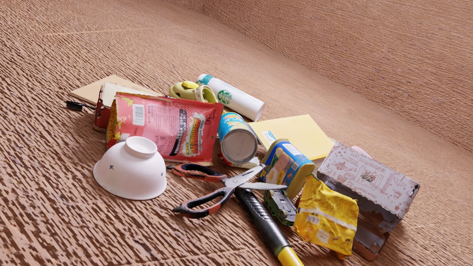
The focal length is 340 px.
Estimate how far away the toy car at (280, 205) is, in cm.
61.8
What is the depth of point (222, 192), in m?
0.579
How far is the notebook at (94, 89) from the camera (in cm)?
81.9
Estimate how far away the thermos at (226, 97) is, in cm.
104.9
